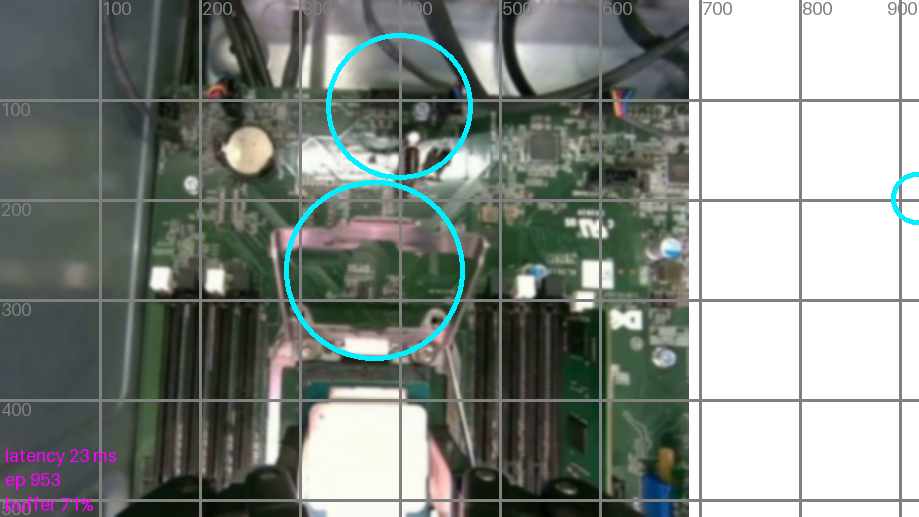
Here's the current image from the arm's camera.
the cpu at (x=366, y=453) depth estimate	5.8 inches.
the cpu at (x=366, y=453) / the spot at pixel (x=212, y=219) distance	4.3 inches.
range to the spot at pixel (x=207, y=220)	7.0 inches.
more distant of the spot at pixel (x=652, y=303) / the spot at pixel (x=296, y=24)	The spot at pixel (x=296, y=24).
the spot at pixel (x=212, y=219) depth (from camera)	7.0 inches.
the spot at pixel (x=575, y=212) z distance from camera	7.0 inches.
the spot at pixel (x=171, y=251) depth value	7.0 inches.
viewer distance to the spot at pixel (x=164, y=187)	7.0 inches.
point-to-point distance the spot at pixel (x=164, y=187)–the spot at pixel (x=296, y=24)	3.9 inches.
